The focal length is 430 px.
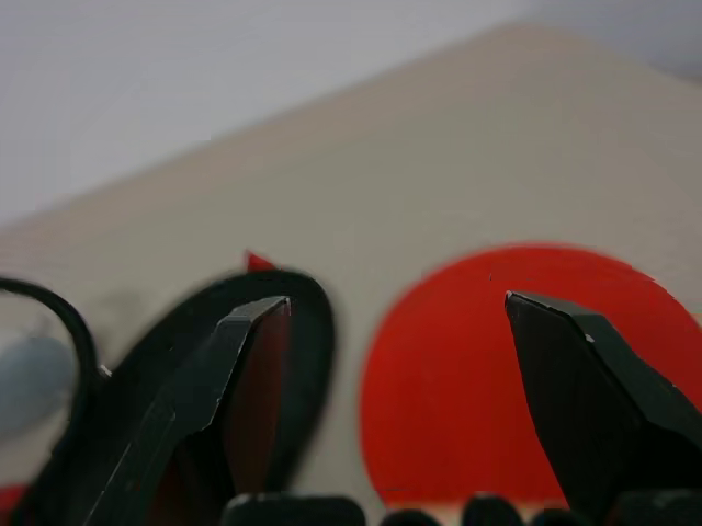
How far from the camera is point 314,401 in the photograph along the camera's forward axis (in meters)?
0.22

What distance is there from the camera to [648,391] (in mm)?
62

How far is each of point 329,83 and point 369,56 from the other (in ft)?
0.20

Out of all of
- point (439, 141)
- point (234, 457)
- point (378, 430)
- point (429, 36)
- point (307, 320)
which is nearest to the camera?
point (234, 457)

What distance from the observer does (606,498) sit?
2.54 inches

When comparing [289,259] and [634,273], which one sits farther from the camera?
[289,259]

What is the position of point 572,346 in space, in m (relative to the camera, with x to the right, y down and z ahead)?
(0.039, 0.015, 0.074)

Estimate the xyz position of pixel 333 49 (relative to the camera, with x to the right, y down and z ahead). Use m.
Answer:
(-0.014, -0.270, 0.546)

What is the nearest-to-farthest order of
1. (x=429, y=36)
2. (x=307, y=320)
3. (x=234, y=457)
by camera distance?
(x=234, y=457), (x=307, y=320), (x=429, y=36)

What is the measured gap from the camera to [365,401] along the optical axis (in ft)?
0.66

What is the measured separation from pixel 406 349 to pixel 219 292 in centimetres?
16.6

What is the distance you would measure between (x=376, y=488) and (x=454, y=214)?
0.631 ft

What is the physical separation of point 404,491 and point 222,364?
128 mm

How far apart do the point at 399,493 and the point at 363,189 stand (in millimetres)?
257

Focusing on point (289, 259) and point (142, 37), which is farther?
point (142, 37)

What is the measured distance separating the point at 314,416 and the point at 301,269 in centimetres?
12.4

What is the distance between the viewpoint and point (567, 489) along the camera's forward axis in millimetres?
73

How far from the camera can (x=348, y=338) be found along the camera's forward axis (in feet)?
0.82

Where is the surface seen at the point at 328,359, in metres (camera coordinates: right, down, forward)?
(-0.009, 0.054, 0.240)

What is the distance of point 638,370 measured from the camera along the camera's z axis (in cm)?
6.5

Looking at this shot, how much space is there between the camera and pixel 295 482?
0.20m

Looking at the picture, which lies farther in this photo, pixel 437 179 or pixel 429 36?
pixel 429 36

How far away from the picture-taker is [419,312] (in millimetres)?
229
